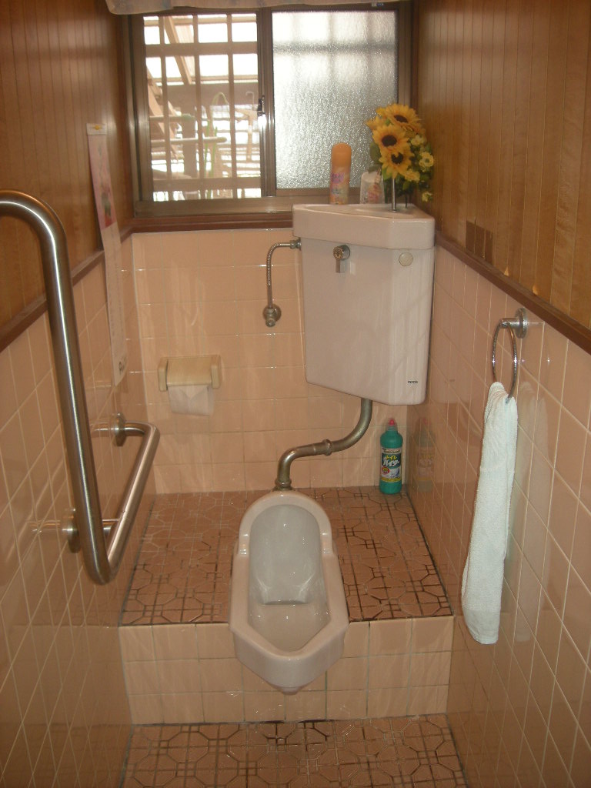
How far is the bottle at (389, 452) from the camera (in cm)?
238.6
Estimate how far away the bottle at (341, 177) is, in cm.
212.0
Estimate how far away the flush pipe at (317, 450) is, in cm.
229.6
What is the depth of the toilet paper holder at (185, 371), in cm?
226.9
